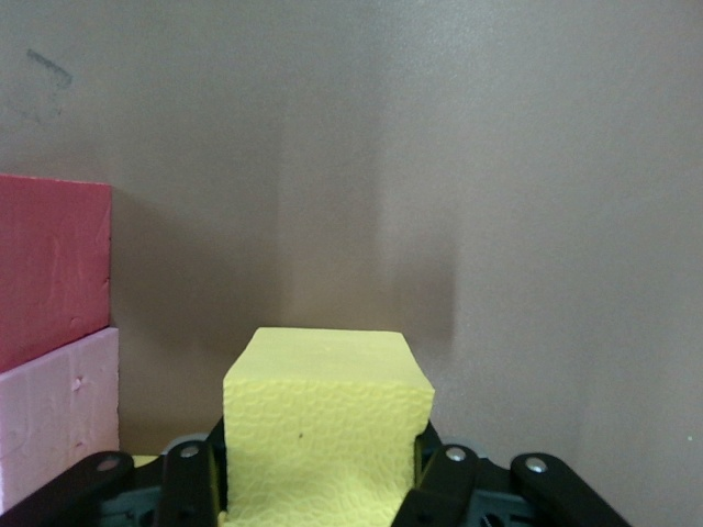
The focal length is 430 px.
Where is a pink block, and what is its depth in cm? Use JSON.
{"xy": [57, 397], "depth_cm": 14.7}
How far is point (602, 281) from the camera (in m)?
0.17
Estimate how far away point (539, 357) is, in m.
0.18
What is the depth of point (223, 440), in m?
0.12
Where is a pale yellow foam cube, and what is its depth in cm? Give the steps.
Position in the image: (327, 406)
Edges: (225, 427), (424, 427)
Apparent size = 424 - 225 = 199 px
Actual size ≈ 5.7 cm
Depth = focal length * actual size / apparent size = 430 * 5.7 / 199 = 12.3 cm
